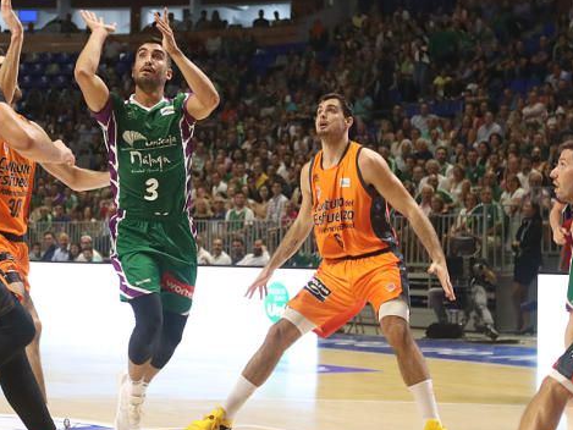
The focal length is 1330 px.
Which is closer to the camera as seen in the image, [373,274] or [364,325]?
[373,274]

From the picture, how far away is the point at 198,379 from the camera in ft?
39.4

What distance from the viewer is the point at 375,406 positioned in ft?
32.8

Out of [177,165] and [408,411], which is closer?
[177,165]

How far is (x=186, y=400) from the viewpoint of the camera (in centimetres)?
1021

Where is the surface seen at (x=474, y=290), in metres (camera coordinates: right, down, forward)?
(2.38, 0.95, 17.12)

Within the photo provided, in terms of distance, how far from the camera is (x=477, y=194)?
18.4 m

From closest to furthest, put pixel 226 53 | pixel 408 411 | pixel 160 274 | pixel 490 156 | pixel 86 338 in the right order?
pixel 160 274 → pixel 408 411 → pixel 86 338 → pixel 490 156 → pixel 226 53

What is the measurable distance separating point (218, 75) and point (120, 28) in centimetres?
590

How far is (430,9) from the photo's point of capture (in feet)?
106

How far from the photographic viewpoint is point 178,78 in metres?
29.5

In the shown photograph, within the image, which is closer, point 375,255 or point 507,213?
point 375,255

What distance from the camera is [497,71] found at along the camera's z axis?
2540 cm

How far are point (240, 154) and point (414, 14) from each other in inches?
305

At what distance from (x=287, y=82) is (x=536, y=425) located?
24.7 metres

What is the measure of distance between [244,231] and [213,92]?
38.6 ft

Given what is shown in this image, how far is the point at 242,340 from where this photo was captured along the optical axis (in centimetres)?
1546

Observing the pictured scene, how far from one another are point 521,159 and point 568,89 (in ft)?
13.4

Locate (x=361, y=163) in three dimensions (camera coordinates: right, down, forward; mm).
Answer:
(447, -314, 8070)

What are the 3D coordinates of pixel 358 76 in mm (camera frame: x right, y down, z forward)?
(1545, -2985, 28748)

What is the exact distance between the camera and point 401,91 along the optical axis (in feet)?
89.0

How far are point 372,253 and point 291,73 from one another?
899 inches

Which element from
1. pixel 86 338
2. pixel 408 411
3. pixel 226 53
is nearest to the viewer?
pixel 408 411
